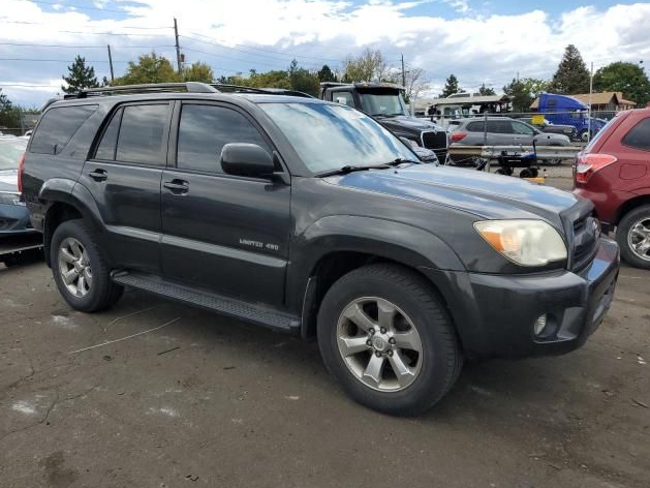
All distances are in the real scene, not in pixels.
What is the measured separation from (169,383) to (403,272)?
169cm

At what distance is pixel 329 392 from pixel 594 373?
68.9 inches

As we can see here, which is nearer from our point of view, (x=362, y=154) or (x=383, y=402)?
(x=383, y=402)

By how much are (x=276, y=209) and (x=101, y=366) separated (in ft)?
5.50

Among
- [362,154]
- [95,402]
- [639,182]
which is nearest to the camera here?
[95,402]

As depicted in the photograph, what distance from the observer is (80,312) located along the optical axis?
4.76m

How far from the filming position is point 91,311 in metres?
4.67

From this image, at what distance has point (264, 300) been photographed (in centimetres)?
346

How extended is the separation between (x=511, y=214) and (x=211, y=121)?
6.98 feet

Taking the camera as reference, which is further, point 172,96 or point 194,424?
point 172,96

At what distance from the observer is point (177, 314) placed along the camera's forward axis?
15.5 ft

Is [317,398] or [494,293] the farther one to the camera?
[317,398]

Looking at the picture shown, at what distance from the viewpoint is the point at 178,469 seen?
8.52ft

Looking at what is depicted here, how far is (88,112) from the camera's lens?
458 cm

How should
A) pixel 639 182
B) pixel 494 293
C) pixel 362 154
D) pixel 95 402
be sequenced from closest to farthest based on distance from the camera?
pixel 494 293
pixel 95 402
pixel 362 154
pixel 639 182

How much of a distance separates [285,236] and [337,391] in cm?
101

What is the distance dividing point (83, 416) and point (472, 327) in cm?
221

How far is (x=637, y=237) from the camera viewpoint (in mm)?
5942

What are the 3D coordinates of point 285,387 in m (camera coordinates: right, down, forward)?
(-0.25, 0.90, 3.40)

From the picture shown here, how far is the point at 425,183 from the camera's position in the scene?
3217mm

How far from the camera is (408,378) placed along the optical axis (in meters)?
2.92

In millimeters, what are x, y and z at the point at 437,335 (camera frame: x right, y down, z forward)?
(572, 464, 2761)

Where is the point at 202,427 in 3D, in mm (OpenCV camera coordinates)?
(-668, 997, 2950)
